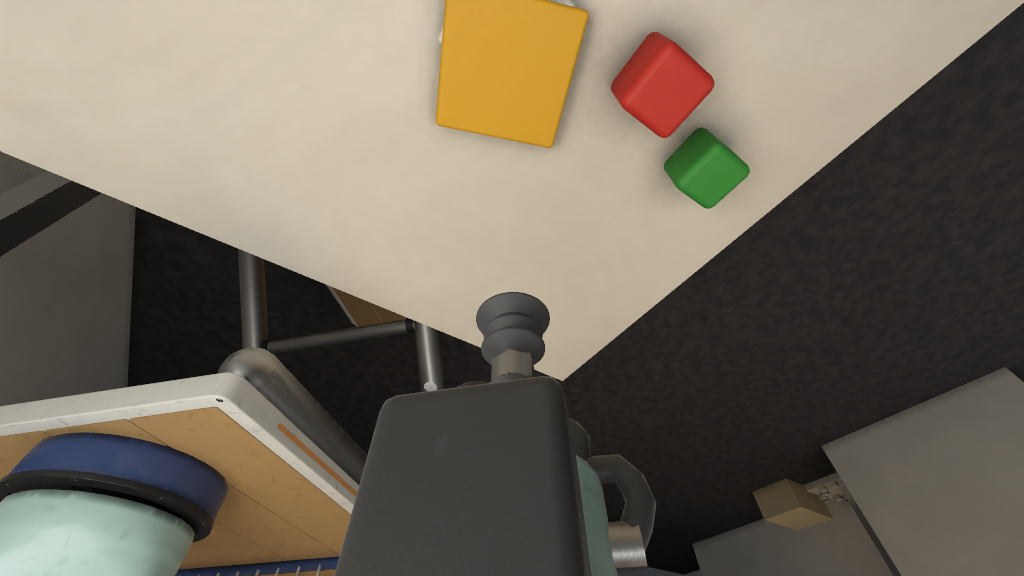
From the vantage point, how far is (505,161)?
1.432 feet

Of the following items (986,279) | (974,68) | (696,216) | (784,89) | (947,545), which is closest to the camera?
(784,89)

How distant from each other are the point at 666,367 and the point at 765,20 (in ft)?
5.615

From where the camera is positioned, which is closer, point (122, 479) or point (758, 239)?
point (122, 479)

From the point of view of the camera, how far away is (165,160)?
432 mm

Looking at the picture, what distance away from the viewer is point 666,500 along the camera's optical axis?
2.895 metres

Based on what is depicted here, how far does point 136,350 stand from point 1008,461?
3880 mm

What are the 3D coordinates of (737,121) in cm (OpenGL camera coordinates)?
(23.2, 17.1, -41.1)

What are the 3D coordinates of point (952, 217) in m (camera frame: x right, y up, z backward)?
(1.488, 0.238, -1.350)

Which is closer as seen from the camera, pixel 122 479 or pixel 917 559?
pixel 122 479

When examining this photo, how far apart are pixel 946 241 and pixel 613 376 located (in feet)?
4.281

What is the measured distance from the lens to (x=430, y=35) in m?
0.359

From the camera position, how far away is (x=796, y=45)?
0.366 meters

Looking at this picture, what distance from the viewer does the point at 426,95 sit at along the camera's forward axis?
15.41 inches

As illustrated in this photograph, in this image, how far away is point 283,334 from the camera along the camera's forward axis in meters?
1.699

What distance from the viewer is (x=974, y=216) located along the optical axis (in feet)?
4.423

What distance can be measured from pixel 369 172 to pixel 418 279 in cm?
15.8

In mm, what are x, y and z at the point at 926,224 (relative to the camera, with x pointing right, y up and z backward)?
(1418, 217, -1367)

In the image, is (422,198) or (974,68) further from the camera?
(974,68)

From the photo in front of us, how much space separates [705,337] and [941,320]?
97.0 centimetres

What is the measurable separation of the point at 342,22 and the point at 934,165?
1697mm

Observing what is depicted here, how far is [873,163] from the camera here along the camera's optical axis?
1221 mm

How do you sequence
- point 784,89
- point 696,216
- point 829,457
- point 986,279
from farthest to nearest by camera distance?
point 829,457 > point 986,279 > point 696,216 > point 784,89
